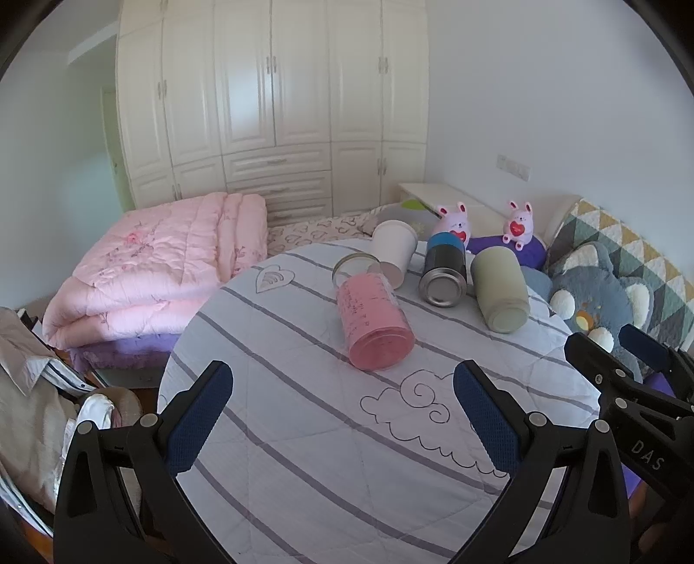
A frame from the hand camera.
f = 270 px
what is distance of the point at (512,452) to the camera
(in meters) 0.056
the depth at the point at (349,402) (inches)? 9.4
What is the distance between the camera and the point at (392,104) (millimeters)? 1649
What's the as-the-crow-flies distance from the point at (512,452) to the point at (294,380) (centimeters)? 23.0
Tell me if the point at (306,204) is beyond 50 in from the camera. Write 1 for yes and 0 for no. 1
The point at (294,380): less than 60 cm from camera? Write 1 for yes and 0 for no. 1
